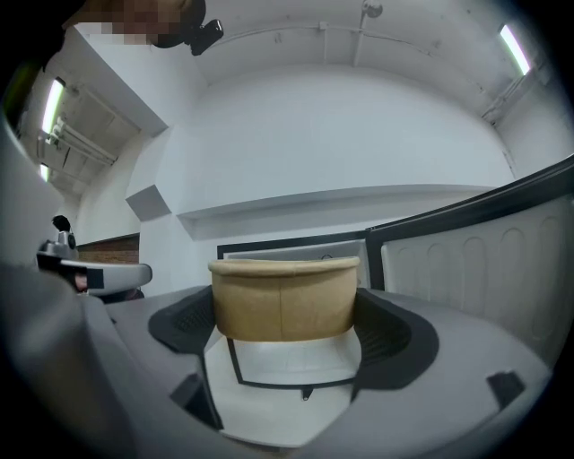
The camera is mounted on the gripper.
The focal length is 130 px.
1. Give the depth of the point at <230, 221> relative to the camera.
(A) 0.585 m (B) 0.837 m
B
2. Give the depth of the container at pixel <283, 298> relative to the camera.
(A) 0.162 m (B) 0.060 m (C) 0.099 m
B
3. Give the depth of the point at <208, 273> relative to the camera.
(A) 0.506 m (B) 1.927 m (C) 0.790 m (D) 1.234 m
C
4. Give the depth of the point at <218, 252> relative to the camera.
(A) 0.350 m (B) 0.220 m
A
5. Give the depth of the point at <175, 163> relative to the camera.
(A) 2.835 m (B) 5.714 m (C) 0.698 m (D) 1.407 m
C
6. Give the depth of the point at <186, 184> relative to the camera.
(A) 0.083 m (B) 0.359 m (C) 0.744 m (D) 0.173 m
C
